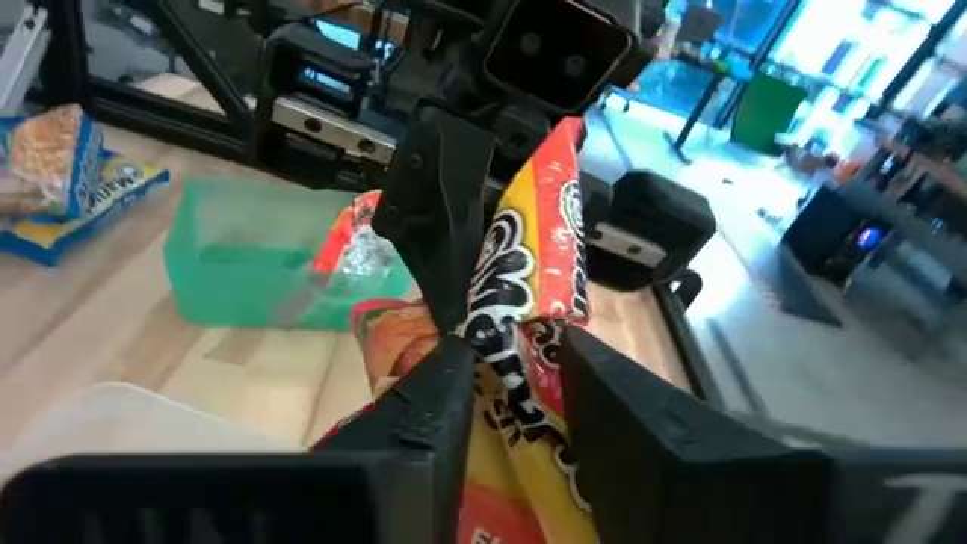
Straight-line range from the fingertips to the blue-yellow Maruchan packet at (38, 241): 447 millimetres.
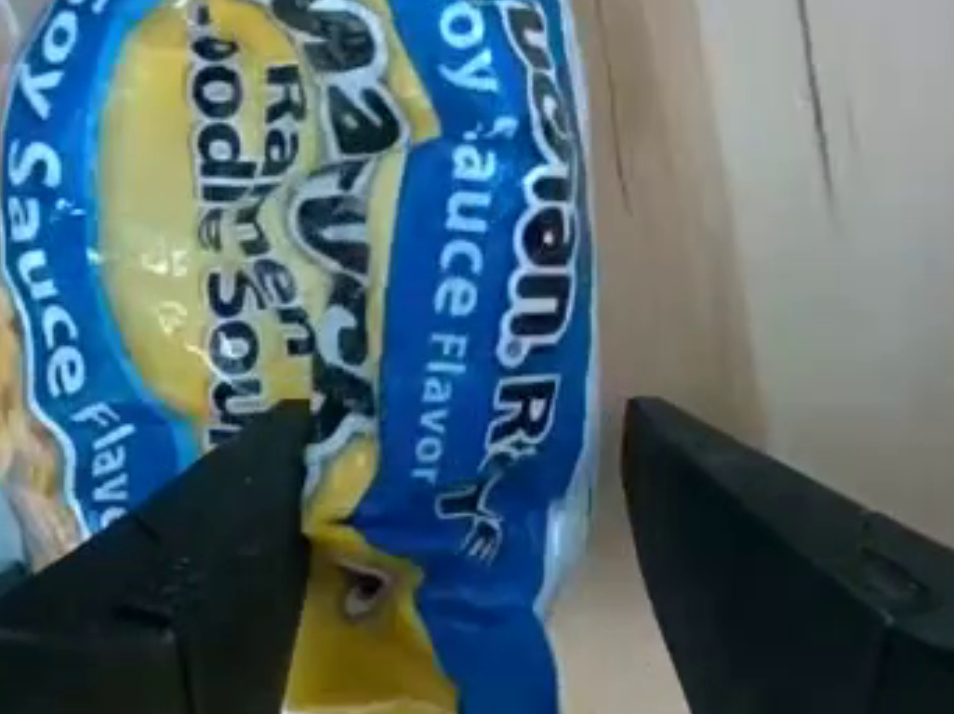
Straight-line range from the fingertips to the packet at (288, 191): 40 millimetres.
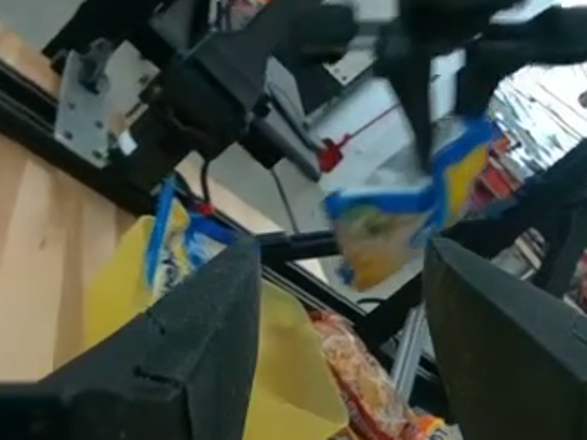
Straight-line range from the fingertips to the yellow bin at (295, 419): 328 millimetres.
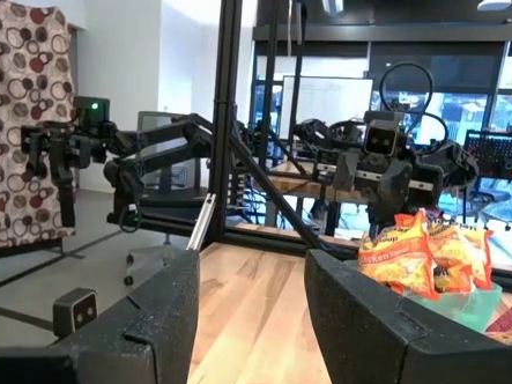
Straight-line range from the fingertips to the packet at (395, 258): 431 millimetres.
